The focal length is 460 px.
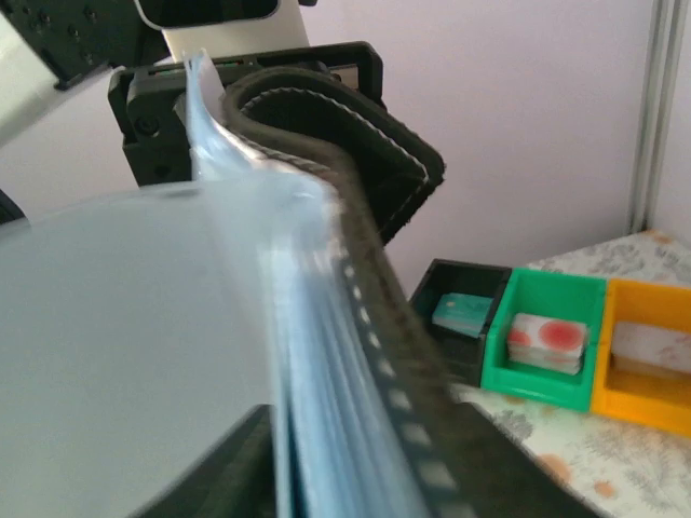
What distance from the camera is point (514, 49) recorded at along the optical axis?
2.066 feet

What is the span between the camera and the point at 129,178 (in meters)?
0.656

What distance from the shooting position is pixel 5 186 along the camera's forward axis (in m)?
0.637

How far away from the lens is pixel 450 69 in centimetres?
63.3

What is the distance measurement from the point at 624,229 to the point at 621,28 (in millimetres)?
348

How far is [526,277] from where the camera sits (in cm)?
63.5

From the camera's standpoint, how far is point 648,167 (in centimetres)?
73.9

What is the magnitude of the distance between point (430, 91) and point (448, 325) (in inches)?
13.21

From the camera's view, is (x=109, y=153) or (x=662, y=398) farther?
(x=109, y=153)

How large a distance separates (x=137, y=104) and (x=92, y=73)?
0.116 metres

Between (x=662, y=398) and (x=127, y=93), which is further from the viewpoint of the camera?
(x=662, y=398)

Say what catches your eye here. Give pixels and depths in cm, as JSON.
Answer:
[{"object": "teal credit card", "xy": [462, 312], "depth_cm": 68.6}, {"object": "green bin", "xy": [551, 291], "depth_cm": 62.1}, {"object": "black bin", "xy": [443, 275], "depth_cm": 71.1}]

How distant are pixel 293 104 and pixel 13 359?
11.1cm

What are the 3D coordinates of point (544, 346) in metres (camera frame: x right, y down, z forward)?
(0.250, 0.111, 0.570)

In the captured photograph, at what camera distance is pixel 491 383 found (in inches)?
21.79

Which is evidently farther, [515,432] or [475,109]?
[475,109]

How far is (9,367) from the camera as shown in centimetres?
13.5

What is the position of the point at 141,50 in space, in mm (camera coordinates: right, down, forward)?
(-98, -101, 226)
